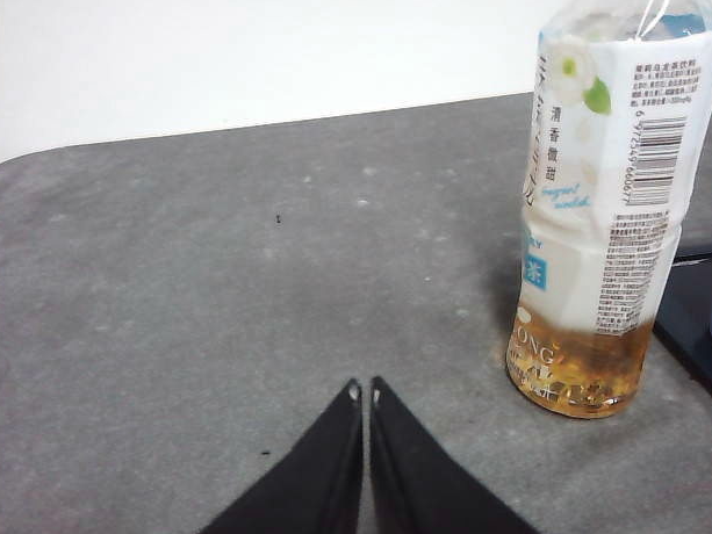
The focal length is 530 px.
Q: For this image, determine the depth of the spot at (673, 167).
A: 18 cm
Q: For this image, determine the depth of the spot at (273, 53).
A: 62 cm
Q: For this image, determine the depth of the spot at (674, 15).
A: 17 cm
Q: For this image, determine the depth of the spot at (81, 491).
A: 24 cm
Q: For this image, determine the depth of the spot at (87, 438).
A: 27 cm
